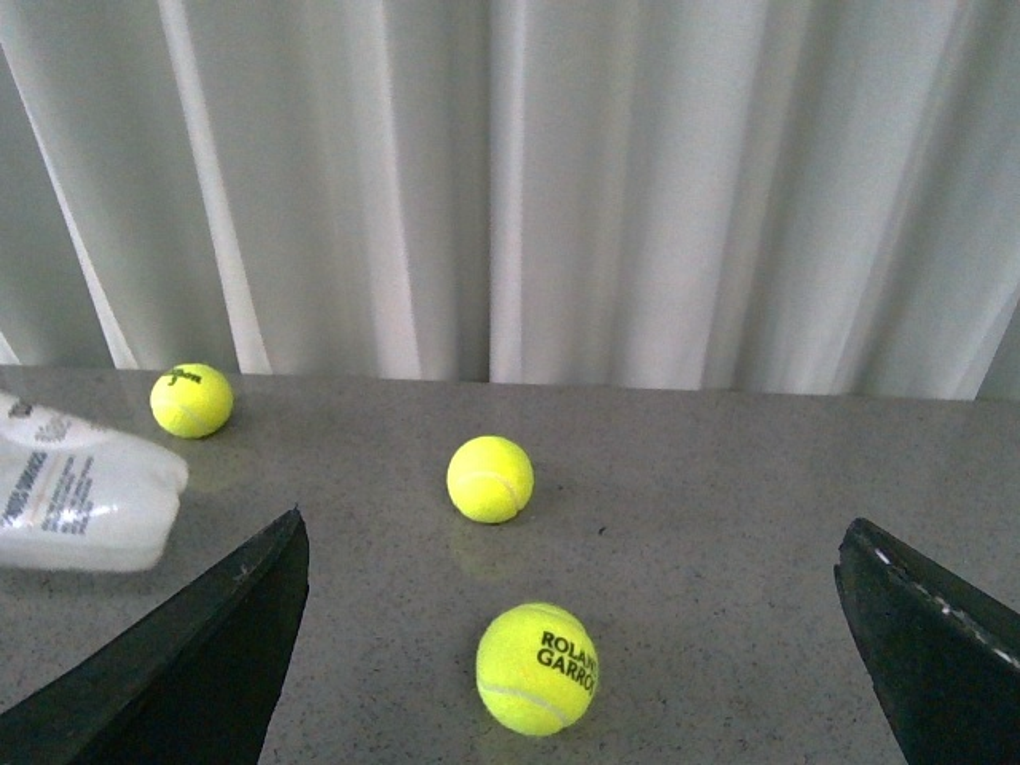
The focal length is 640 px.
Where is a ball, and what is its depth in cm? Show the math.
Location: (536, 668)
Endpoints: (507, 611), (564, 725)
Apparent span = √((564 - 507)² + (725 - 611)²) = 127 px
Physical span ≈ 6.4 cm
Distance = focal length × physical span / apparent span = 640 × 6.4 / 127 = 32.3 cm
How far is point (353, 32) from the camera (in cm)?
52.4
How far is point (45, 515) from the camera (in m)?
0.384
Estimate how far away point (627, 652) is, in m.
0.401
